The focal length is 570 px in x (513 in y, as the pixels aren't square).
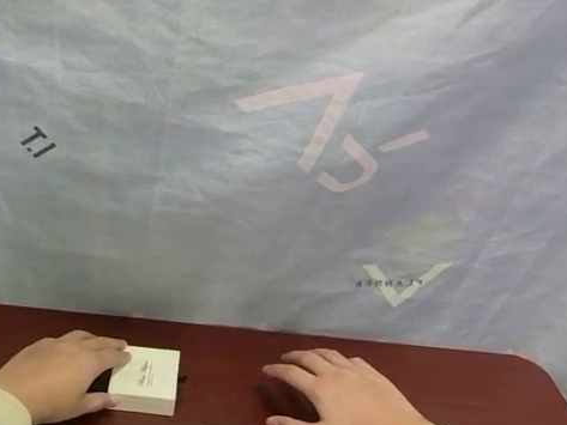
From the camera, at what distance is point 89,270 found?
0.673 metres

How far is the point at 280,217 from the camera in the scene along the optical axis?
2.082ft

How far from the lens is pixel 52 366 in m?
0.530

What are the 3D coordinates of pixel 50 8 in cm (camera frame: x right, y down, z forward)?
(-19.1, -18.9, 44.6)

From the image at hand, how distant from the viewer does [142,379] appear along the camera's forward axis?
0.639 metres

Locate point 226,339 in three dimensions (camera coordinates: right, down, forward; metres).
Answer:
(-0.076, 0.188, 0.753)

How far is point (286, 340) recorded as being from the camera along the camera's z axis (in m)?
0.777

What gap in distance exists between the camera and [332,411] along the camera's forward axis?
586mm

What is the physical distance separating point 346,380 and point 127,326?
12.22 inches

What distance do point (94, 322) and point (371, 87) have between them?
1.673ft

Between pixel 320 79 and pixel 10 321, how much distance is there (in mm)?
559

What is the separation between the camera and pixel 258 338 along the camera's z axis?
76.9 centimetres

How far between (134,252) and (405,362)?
43.7 cm

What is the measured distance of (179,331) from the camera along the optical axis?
0.757 m

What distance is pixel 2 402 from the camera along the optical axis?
18.29 inches

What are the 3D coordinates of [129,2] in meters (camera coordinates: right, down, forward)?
(-0.125, -0.190, 0.450)

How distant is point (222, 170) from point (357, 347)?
41.6 cm

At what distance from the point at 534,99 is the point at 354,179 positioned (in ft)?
0.633
